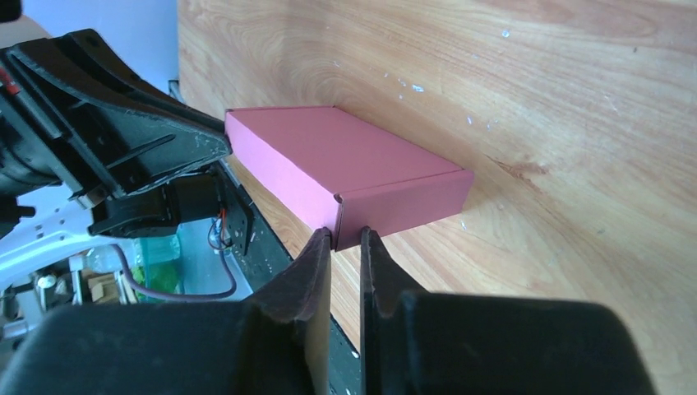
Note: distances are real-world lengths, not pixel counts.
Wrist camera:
**Question:** Let me check the distance from the spot at pixel (477, 262) to the spot at pixel (339, 327).
**Answer:** Around 16.8 centimetres, point to point.

**Question:** Let me check the distance from the spot at pixel (315, 202) to the spot at pixel (158, 146).
**Answer:** Around 13.6 centimetres, point to point.

**Question:** Let me check the distance from the spot at pixel (633, 146) to the spot at pixel (228, 54).
**Answer:** Around 40.2 centimetres, point to point.

**Question:** How much more distant from the viewpoint is the spot at pixel (339, 327) than the spot at pixel (477, 262)?
**Answer:** By about 12.6 centimetres.

